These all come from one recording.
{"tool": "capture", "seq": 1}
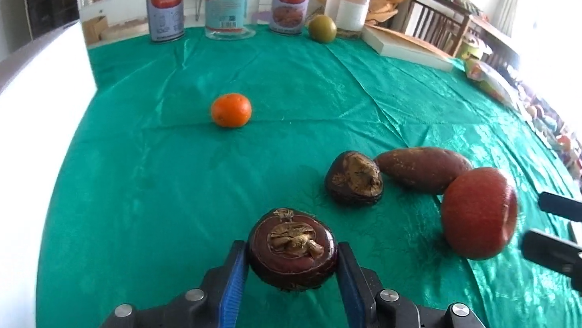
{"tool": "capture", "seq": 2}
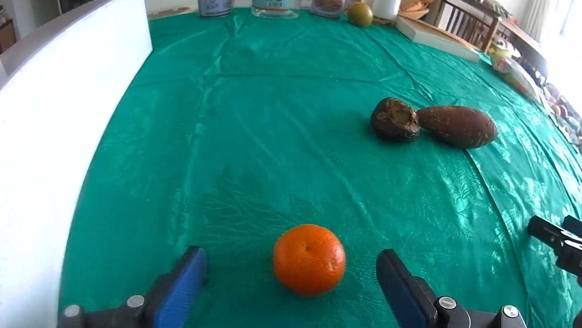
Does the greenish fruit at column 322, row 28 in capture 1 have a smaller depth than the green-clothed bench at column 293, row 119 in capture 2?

No.

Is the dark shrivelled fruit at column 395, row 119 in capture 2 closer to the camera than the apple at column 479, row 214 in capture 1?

No.

